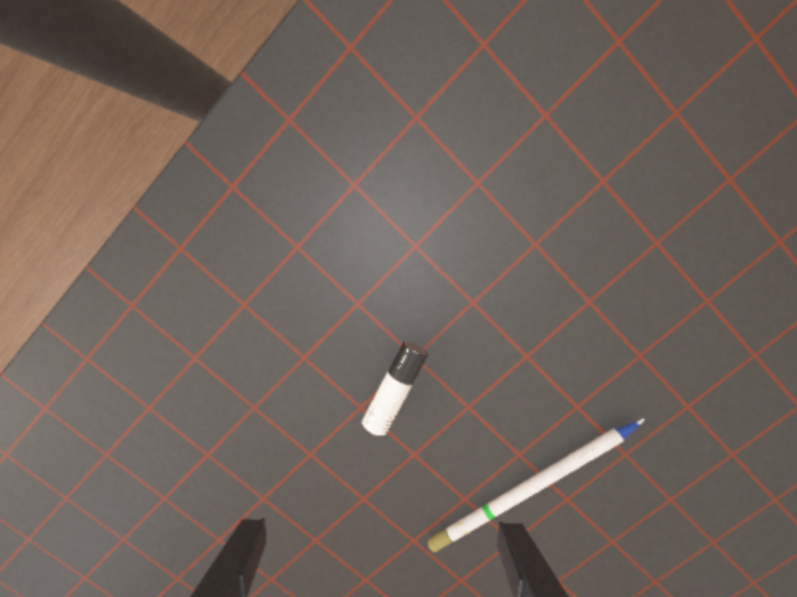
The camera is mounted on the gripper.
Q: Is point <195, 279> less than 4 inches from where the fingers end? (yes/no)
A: no
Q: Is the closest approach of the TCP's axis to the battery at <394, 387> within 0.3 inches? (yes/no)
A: no
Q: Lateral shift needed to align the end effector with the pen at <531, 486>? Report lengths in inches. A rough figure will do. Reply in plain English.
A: Maybe 3 inches right.
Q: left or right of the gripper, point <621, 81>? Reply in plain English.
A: Right, that's it.
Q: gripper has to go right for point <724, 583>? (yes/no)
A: yes
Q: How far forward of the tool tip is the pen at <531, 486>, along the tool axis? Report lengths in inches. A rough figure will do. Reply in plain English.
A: 3 inches.
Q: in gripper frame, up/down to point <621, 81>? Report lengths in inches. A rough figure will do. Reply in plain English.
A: About 6 inches up.
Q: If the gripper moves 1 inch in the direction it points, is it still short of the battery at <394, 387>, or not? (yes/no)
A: yes
